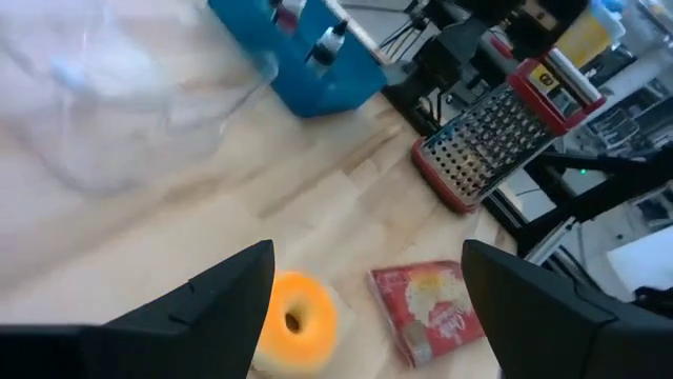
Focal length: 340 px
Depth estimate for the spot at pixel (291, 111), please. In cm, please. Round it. about 46 centimetres
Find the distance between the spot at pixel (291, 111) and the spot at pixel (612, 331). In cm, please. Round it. about 44 centimetres
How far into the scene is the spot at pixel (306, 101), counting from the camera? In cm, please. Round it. about 44 centimetres
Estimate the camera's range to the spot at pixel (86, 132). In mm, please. about 273 millimetres
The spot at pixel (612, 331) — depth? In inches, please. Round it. about 2 inches
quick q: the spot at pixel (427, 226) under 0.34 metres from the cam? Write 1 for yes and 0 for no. 0
